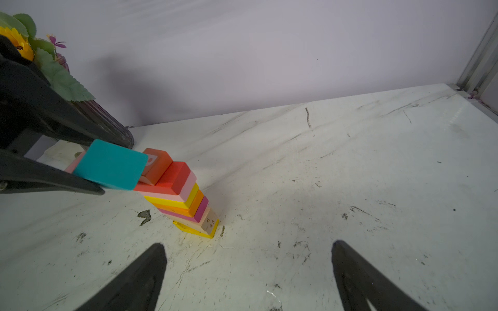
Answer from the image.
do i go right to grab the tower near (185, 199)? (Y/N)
N
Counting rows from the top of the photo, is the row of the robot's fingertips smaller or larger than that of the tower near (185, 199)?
larger
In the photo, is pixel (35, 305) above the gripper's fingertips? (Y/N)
N
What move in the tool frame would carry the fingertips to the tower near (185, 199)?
left 0.061m / down 0.039m / forward 0.082m
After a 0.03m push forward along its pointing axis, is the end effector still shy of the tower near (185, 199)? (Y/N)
Y
